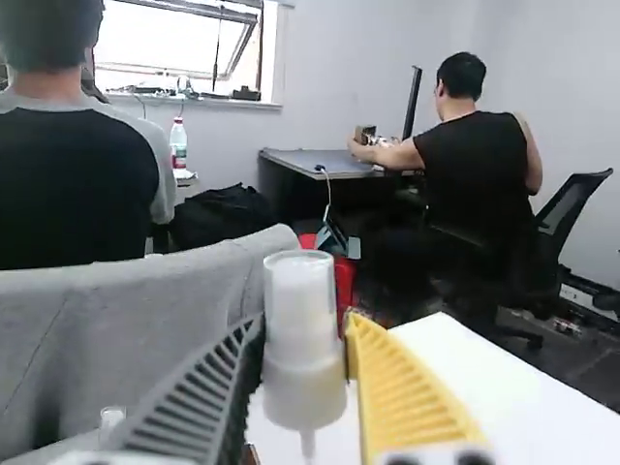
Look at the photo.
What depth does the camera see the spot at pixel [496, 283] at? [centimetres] Its depth is about 165.8 cm.
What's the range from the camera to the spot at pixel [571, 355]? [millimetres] It's roughly 2035 mm from the lens.
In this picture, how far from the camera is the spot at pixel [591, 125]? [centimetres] It's roughly 243.5 cm from the lens.
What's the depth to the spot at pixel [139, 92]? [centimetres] It's 208.7 cm away.
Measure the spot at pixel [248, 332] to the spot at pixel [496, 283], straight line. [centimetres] Just about 170.7 cm.
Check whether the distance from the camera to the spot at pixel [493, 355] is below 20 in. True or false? false
